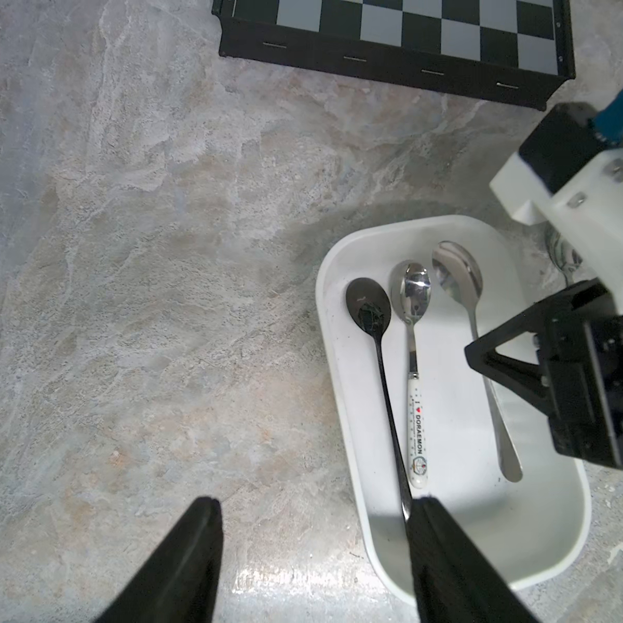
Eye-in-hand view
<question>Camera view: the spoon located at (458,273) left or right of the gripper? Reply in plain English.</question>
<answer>That's right.</answer>
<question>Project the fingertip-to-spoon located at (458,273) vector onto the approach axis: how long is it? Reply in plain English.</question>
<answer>Around 220 mm forward.</answer>
